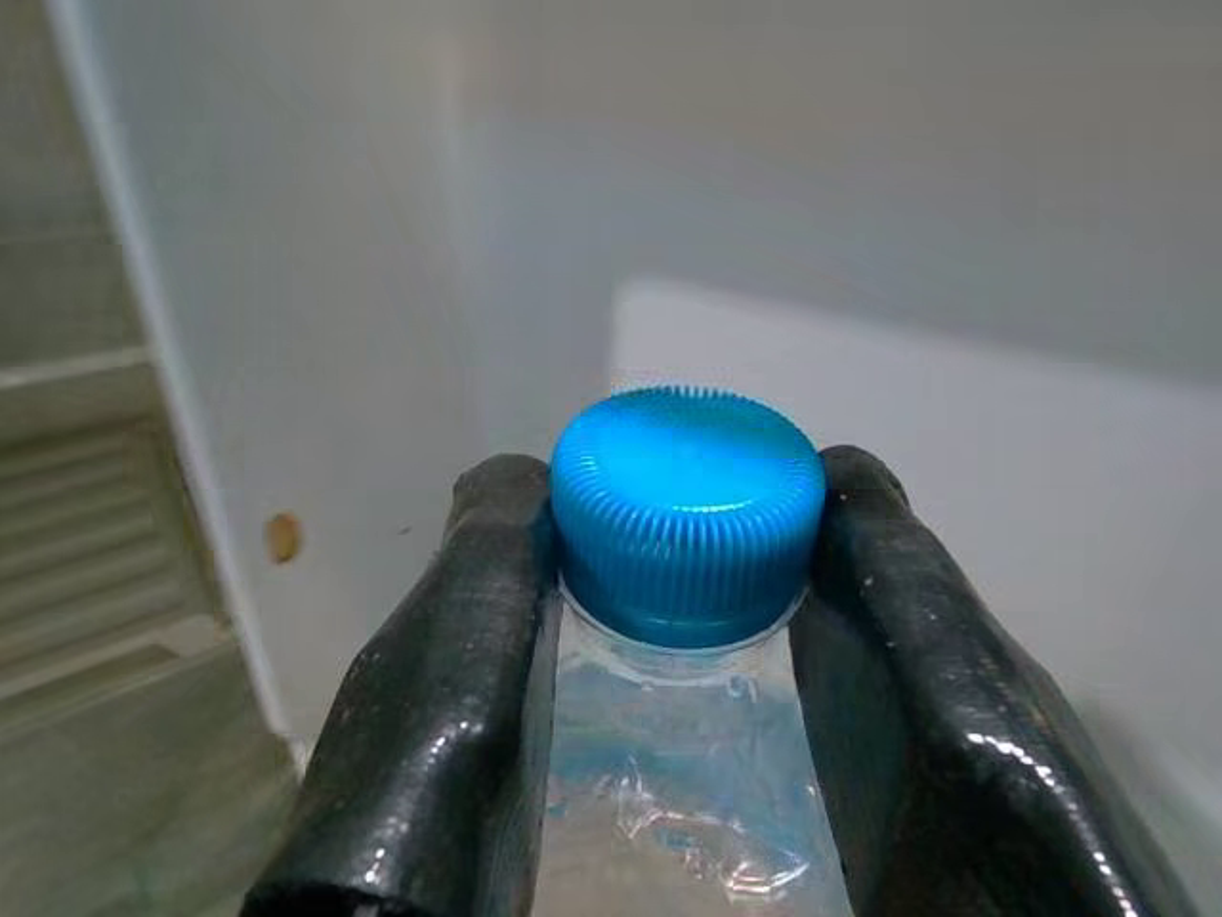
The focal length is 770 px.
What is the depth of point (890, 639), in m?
0.065
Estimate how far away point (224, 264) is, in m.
0.153
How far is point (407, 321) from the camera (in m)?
0.190
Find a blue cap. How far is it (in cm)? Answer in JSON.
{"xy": [684, 488], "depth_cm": 7.8}
